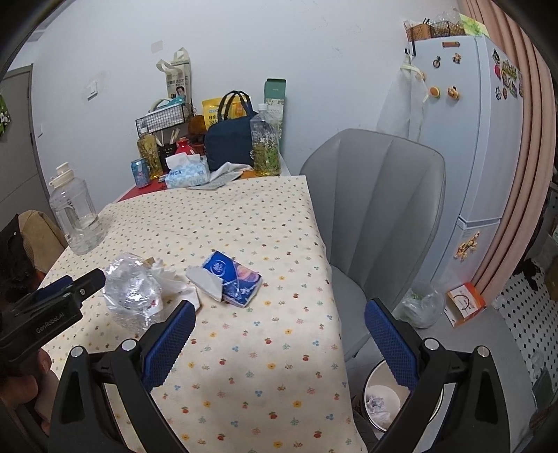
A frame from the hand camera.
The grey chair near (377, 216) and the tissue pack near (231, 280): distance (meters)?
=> 0.465 meters.
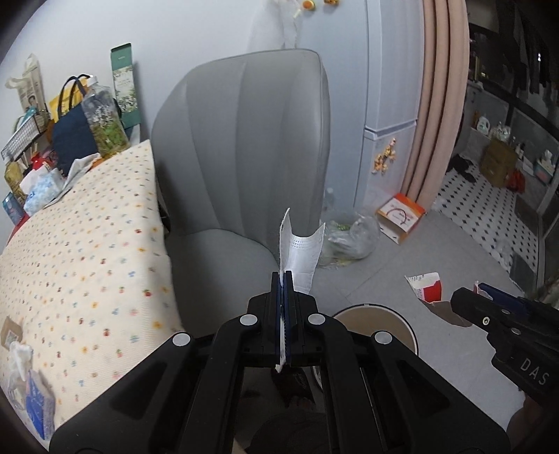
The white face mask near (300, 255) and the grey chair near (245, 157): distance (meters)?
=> 0.368 meters.
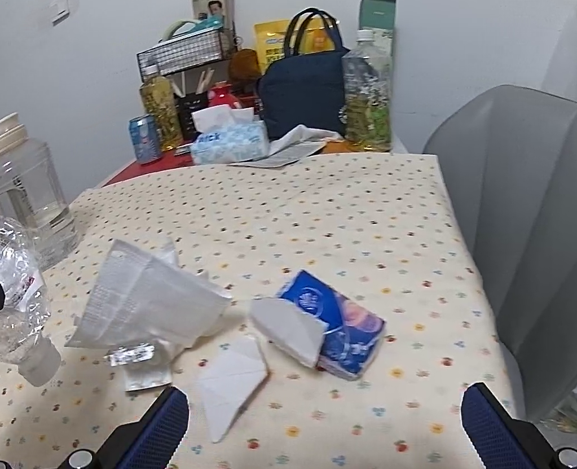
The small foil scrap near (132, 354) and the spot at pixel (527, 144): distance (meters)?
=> 0.645 meters.
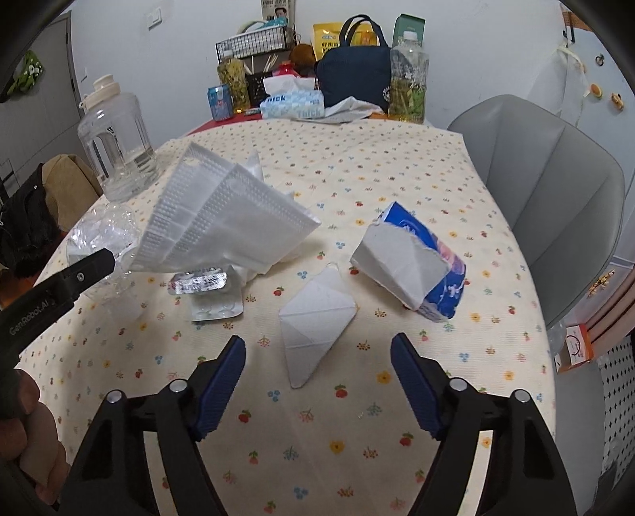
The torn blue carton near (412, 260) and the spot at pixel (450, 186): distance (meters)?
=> 0.211 meters.
